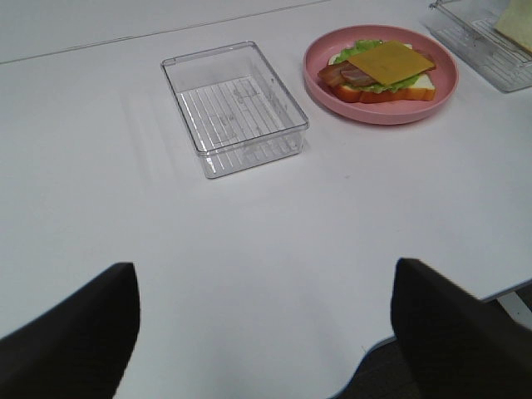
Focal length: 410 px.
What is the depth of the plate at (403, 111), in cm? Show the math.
True size ≈ 20.3 cm
Edge pixels: (303, 74), (457, 74)
Apparent size = 457 - 303 = 154 px
Depth = focal length × true size / apparent size = 410 × 20.3 / 154 = 54.0 cm
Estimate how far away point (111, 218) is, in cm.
43.8
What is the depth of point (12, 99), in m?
0.570
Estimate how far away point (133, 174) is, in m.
0.478
